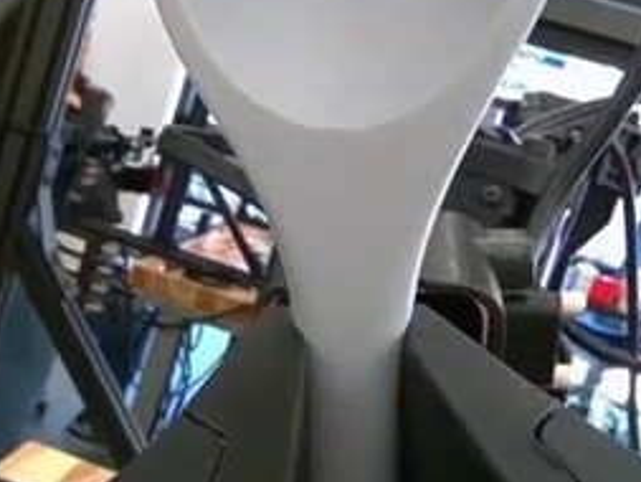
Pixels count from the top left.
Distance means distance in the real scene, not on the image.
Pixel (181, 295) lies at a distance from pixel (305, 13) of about 162.6 centimeters.
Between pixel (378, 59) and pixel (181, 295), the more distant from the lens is pixel (181, 295).
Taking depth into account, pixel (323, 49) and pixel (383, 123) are 1.0 centimeters apart.
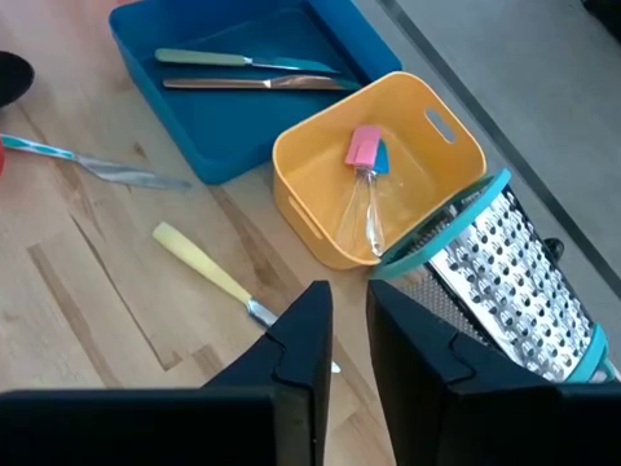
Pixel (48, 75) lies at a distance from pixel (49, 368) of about 28.5 centimeters.
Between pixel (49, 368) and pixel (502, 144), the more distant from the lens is pixel (502, 144).
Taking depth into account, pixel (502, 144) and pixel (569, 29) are 92.7 centimeters apart.
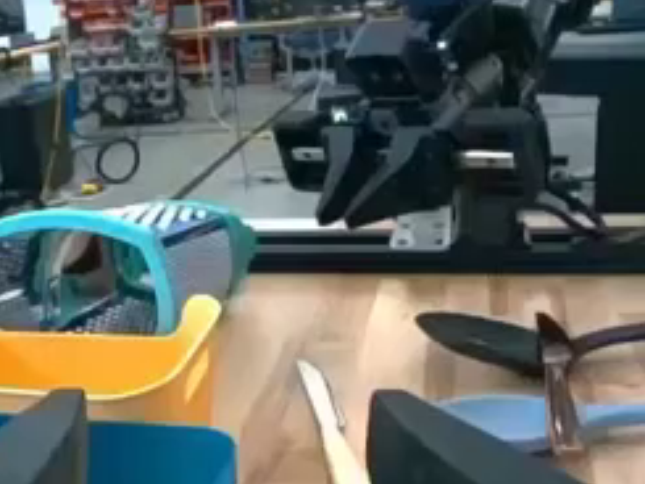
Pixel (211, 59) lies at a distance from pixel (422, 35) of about 416.2 centimeters.
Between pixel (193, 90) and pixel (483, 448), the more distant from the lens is pixel (193, 90).
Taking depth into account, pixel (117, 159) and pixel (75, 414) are 391.1 centimeters apart.
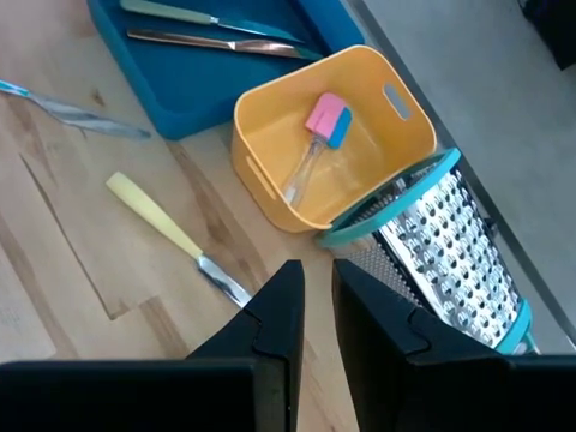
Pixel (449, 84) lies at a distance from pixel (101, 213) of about 188.7 centimeters.
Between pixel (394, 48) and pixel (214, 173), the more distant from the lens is pixel (394, 48).
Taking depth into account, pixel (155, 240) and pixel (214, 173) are 9.1 centimeters apart.
